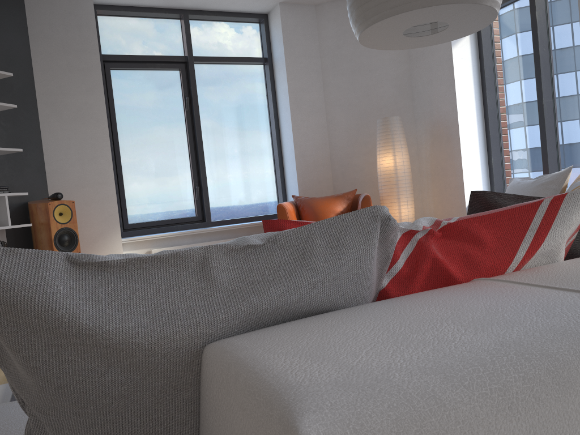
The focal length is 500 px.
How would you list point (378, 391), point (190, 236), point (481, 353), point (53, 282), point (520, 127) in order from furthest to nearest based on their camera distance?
point (190, 236) > point (520, 127) > point (53, 282) > point (481, 353) > point (378, 391)

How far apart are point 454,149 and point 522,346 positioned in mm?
4849

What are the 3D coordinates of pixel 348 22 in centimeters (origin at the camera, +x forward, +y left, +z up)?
(565, -66, 219)

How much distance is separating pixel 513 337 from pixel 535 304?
0.34 feet

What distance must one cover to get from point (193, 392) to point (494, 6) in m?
1.80

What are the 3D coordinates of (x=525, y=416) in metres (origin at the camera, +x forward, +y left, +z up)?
(0.38, -0.18, -0.15)

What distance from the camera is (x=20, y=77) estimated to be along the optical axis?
4.44 metres

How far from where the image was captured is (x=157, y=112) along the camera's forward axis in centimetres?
549

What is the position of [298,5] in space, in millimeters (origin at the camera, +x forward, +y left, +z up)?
(5681, -99, 2399)

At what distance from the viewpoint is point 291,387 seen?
1.23ft

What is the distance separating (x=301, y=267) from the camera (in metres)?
0.61

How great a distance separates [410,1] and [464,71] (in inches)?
138

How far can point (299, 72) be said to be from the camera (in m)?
5.69

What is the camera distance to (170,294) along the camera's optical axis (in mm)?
562

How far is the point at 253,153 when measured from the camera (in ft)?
19.5

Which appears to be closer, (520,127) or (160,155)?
(520,127)

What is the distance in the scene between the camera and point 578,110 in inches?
168

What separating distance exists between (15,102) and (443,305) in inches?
186

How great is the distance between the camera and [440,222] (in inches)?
32.3

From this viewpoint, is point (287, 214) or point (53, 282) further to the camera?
point (287, 214)

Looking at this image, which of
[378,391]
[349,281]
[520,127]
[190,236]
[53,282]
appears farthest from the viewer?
[190,236]

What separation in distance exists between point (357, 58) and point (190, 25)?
6.25 ft

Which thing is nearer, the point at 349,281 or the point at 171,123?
the point at 349,281
